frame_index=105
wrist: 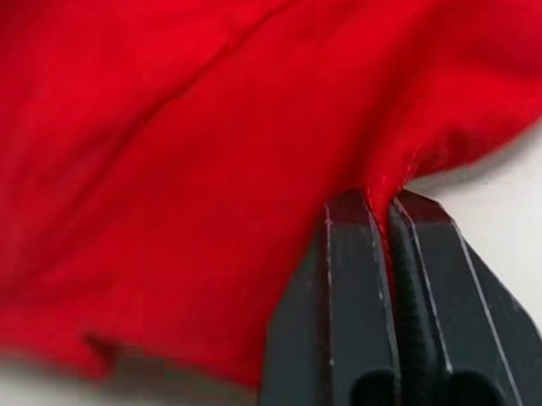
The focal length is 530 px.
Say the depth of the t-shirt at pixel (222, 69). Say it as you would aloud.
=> One hundred fifteen millimetres.
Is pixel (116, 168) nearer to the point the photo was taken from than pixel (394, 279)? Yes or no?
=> No.
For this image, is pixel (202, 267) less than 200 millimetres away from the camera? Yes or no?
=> Yes.
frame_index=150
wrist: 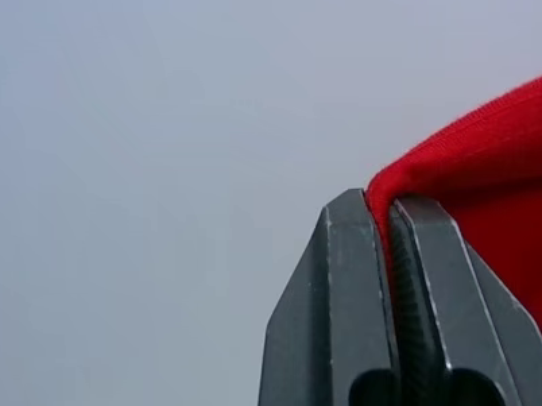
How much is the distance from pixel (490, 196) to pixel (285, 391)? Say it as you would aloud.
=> Fifty-four millimetres.
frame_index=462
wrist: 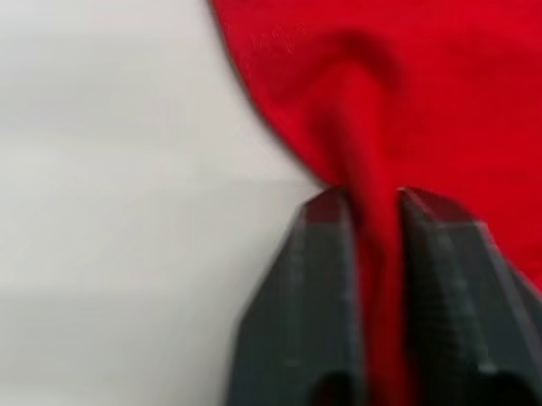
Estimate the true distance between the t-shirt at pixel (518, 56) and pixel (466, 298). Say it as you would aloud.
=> Seventy-two millimetres.
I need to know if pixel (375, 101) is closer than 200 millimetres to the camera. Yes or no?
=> Yes.
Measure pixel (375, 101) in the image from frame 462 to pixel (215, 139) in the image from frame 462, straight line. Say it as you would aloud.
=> Thirty-three millimetres.
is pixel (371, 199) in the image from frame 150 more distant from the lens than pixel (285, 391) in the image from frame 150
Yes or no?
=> Yes.
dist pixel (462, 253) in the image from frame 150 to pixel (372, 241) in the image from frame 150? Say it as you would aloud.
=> Thirteen millimetres.
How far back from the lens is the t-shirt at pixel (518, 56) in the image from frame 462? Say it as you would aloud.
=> One hundred ten millimetres.
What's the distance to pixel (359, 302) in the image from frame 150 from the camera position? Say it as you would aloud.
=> Sixty-seven millimetres.
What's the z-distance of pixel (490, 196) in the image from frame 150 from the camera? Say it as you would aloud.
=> Ninety-four millimetres.
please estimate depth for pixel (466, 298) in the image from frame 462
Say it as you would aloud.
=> Sixty-two millimetres.
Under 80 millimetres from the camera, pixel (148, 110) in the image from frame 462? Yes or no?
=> No.
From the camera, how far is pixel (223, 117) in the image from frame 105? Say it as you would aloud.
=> One hundred twelve millimetres.
